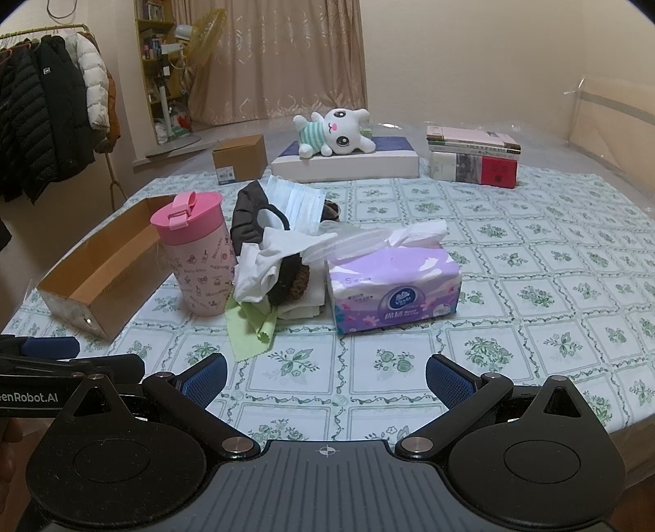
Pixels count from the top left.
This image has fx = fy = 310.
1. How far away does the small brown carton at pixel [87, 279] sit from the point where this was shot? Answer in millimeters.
Roughly 466 mm.
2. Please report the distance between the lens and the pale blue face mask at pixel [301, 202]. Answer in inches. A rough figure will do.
The camera is 18 in from the pale blue face mask at pixel [301, 202].
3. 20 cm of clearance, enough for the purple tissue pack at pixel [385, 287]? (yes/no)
yes
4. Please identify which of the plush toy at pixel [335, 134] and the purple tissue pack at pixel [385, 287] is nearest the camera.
The nearer one is the purple tissue pack.
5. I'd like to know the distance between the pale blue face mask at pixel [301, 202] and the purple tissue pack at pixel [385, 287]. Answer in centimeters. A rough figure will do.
Straight line: 23 cm.
